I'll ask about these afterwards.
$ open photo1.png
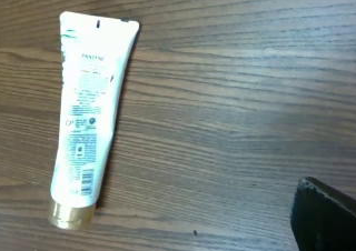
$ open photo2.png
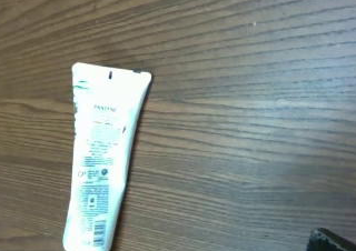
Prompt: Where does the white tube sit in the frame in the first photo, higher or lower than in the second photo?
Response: Higher

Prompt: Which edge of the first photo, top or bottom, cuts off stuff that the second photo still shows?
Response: Top

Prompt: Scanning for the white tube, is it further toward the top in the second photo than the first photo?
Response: No

